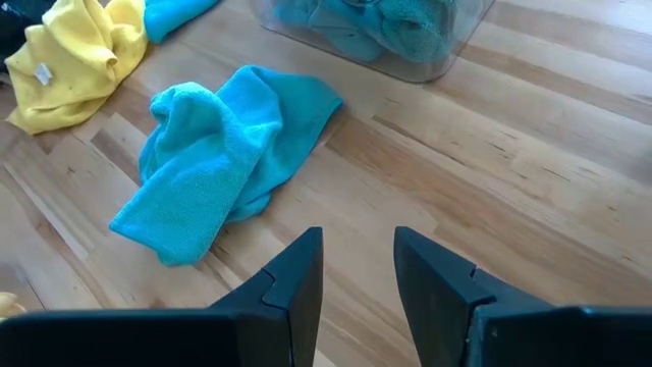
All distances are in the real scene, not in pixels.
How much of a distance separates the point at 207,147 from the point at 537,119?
0.873 ft

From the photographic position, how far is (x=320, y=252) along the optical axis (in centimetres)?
9.1

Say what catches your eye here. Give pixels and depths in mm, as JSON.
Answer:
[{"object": "crumpled teal towel", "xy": [220, 162], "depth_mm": 259}]

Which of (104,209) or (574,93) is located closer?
(574,93)

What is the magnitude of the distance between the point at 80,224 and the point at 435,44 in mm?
379

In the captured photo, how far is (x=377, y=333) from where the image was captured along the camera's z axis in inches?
9.18

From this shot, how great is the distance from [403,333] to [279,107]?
0.694ft

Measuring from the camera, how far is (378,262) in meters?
0.250

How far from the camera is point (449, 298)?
0.067 metres

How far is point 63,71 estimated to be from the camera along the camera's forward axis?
0.384m

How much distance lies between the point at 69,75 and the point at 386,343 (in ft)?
1.466

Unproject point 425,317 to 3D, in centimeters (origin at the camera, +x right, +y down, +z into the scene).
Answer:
(2.3, 3.2, 8.0)

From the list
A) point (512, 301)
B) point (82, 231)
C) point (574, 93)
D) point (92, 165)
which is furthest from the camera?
point (92, 165)

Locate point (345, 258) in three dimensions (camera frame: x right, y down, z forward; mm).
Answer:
(11, 57, 258)

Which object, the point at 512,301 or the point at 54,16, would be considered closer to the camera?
the point at 512,301

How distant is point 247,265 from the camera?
276 millimetres

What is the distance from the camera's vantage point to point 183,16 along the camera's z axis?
40.2cm

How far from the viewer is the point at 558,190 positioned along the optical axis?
0.237 metres
